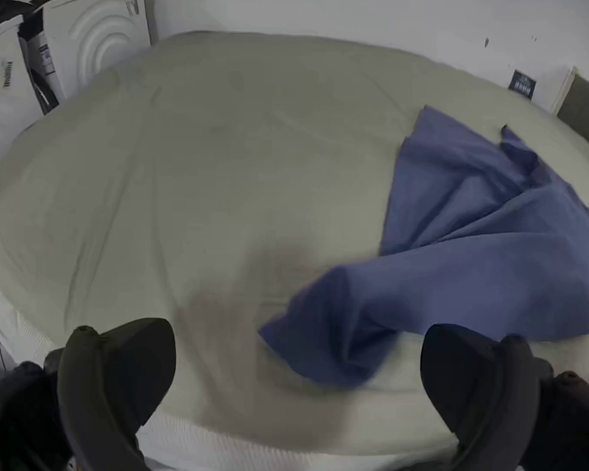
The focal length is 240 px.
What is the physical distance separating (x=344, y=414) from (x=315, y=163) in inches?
9.08

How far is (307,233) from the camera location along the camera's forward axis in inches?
8.04

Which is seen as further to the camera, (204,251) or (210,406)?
(204,251)

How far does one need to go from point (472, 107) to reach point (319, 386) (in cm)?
64.8

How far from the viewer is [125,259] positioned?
18.2 cm

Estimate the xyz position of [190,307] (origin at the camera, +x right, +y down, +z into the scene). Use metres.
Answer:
(-0.076, 0.054, 0.166)

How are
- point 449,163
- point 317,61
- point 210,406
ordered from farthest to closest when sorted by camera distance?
point 317,61 > point 449,163 > point 210,406

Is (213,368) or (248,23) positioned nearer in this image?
(213,368)

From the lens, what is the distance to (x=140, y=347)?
6.7 centimetres

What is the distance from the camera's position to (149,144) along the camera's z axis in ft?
0.88

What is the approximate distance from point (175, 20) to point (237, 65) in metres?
0.86

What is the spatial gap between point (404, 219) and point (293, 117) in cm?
20.4

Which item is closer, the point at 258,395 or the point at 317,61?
the point at 258,395

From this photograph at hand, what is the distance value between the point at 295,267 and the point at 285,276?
1.1 centimetres

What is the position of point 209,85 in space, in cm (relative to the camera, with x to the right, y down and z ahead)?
(-15.9, -27.3, 37.4)

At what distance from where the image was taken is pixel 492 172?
24.0cm

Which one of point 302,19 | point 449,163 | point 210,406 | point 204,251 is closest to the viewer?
point 210,406

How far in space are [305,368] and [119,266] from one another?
17.2 centimetres

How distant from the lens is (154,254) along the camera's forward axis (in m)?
0.19

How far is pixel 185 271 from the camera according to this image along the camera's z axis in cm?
18.0

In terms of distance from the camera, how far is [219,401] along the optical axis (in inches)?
5.30

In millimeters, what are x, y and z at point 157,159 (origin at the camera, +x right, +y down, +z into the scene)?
(-164, -88, 252)

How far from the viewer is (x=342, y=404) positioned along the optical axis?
0.449 ft
